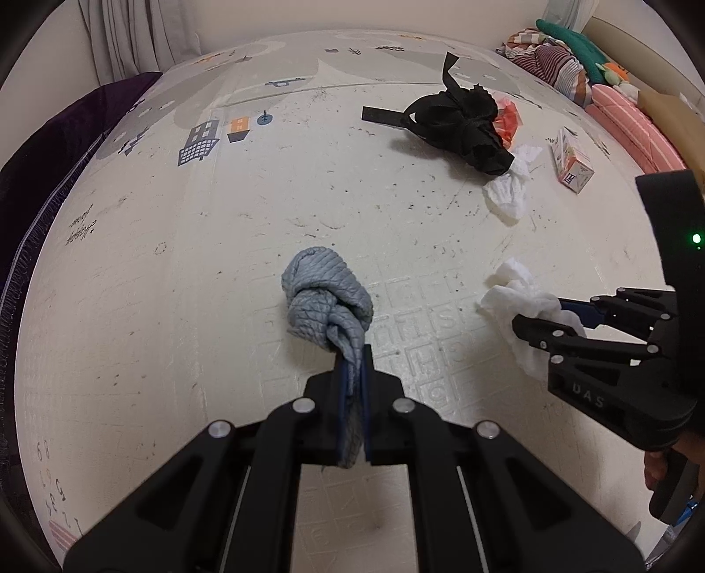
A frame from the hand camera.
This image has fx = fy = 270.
### Check which of the knotted grey cloth at (326,300) and the surface at (395,318) is farther from the camera. Answer in a sentence.
The surface at (395,318) is more distant.

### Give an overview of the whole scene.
Two black grippers work over a pale mat printed with small pictures, one holding a knotted grey cloth and the other a crumpled white tissue. Farther back on the mat are a bundle of black fabric or straps, more crumpled white material and a small box. Colourful cushions or fabrics are piled at the back right, and a grey curtain hangs at the back left.

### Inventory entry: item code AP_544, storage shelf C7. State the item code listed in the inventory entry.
The item code listed is AP_544.

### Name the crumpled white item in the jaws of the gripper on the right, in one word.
Tissue

### How far into the scene is the surface at (406,331), counting from the camera? Answer in a sentence.
The depth is 6.9 inches.

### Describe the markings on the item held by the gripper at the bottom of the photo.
It has a ribbed, woven-looking texture with fine lines running across it.

### which one is more distant the surface at (169,207) or the surface at (575,365)
Answer in a sentence.
The surface at (169,207) sits farther back.

